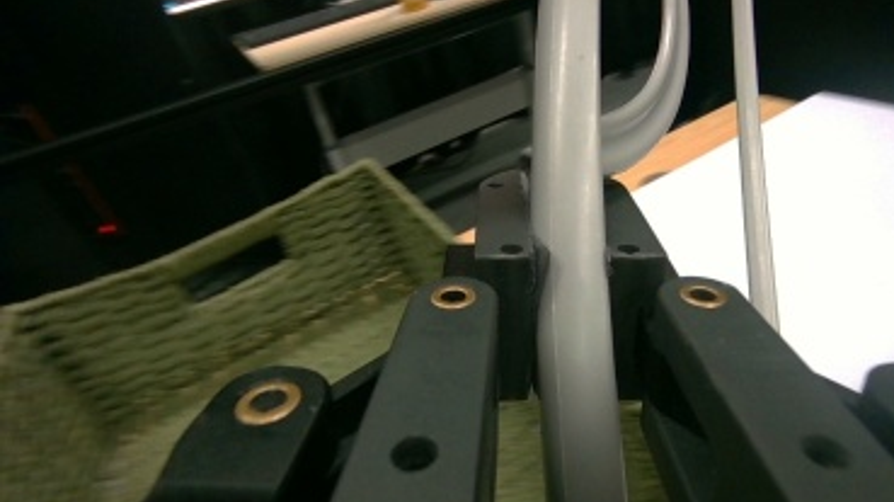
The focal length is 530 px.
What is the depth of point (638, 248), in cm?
8.9
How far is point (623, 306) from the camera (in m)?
0.088
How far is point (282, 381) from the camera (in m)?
0.065
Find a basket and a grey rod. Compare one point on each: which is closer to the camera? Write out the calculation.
Basket: at (122, 348), depth ≈ 38.5 cm
Grey rod: at (587, 493), depth ≈ 7.8 cm
Comparison: 7.8 < 38.5
Closer: grey rod
